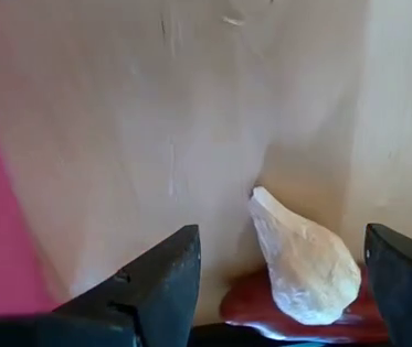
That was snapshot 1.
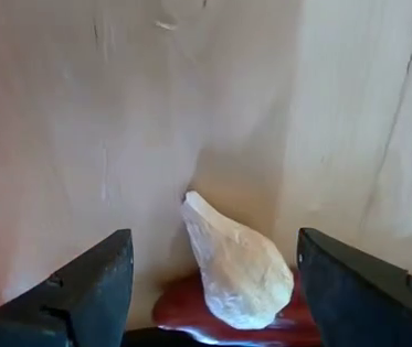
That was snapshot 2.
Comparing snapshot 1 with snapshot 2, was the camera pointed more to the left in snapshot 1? yes
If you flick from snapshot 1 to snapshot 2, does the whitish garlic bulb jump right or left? left
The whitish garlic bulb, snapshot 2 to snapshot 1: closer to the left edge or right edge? right edge
